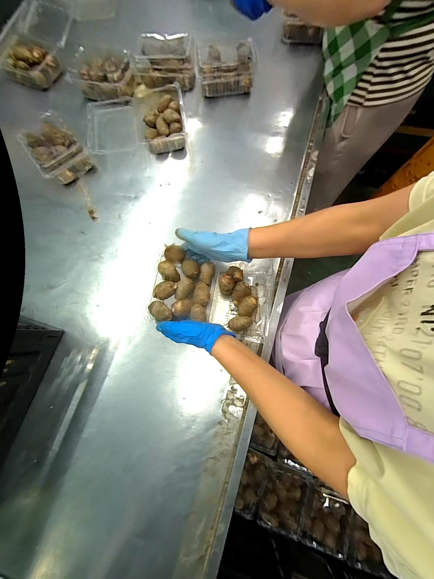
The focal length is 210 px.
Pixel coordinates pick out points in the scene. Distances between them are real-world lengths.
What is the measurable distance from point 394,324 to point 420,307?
2.8cm

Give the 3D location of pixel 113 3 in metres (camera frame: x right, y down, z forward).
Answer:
(-0.342, -0.944, 0.703)

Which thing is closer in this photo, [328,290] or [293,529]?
[328,290]

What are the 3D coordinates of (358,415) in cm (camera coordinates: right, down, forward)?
(14.4, 12.9, 21.7)

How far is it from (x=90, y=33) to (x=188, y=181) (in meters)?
0.71

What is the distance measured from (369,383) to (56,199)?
772 mm

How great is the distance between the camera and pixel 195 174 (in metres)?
0.59

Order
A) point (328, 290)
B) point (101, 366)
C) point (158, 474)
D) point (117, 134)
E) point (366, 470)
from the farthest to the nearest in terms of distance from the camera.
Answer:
point (117, 134) > point (101, 366) > point (158, 474) > point (328, 290) > point (366, 470)

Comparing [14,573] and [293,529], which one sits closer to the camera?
[14,573]

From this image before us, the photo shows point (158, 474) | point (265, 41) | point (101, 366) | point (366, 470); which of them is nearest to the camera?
point (366, 470)

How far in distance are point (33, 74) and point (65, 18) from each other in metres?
0.20

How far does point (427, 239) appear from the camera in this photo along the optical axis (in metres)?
0.20

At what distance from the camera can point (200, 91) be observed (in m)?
0.62

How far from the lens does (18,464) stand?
437 millimetres

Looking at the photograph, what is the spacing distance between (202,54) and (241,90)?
141 mm

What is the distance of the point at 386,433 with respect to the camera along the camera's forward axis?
183mm

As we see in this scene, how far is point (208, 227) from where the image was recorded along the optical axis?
1.809ft

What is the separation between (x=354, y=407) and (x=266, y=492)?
2.122ft

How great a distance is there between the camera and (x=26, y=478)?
0.43 metres

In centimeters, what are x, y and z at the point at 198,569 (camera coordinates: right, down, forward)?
(-3.5, 51.9, 39.5)

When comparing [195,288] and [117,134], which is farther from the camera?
[117,134]

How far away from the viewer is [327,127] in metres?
0.61

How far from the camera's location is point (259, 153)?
0.60 metres
